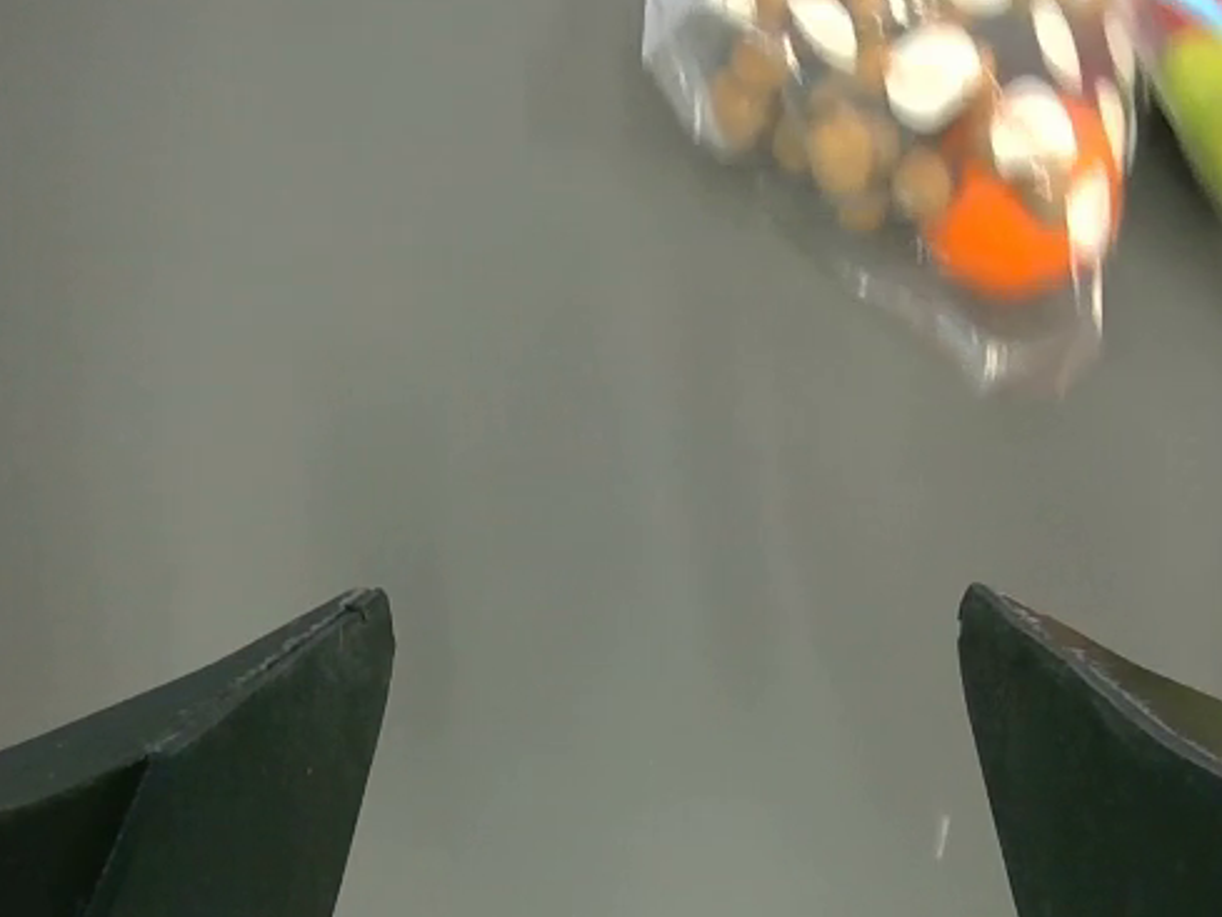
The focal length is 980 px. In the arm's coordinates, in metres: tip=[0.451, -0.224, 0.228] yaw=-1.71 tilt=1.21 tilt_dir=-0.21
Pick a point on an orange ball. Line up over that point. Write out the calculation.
Orange ball: at (1008, 236)
Going straight down, the gripper lands at: (571, 730)
Offset right in the picture ≈ 0.143 m
Offset up in the picture ≈ 0.164 m
Picture right, in the arm's axes = (cos(yaw), sin(yaw)) = (cos(-1.71), sin(-1.71)) = (-0.139, -0.990)
Picture up, in the arm's axes = (-sin(yaw), cos(yaw)) = (0.990, -0.139)
Move = offset right * picture right + offset up * picture up = 0.143 * (-0.139, -0.990) + 0.164 * (0.990, -0.139) = (0.142, -0.164) m
Goal = tip + move = (0.451, -0.224) + (0.142, -0.164) = (0.593, -0.388) m
Distance to move = sqrt(0.142^2 + (-0.164)^2) = 0.217 m
Lined up already (within 0.02 m)? 0.217 >= 0.02, so no
